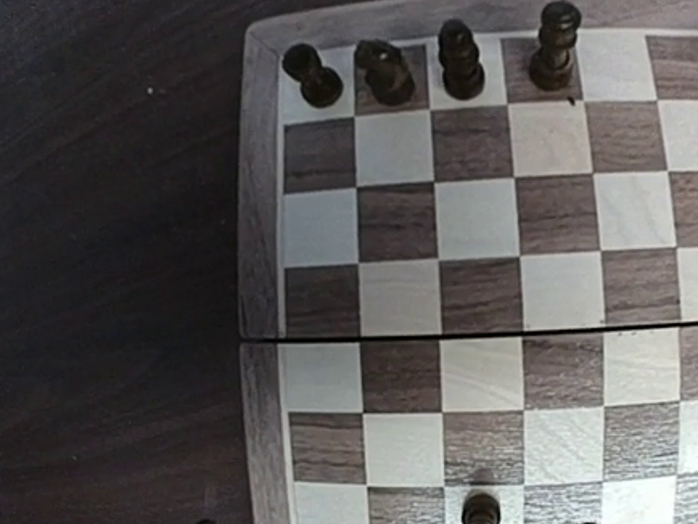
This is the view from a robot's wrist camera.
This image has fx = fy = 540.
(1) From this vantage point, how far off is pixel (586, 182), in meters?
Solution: 0.189 meters
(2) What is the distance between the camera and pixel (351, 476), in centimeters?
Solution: 20.2 centimeters
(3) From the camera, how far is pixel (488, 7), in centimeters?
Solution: 20.5 centimeters
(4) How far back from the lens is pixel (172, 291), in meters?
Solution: 0.259 meters
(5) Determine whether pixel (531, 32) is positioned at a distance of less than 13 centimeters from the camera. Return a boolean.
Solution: False
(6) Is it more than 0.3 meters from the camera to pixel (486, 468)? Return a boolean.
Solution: False
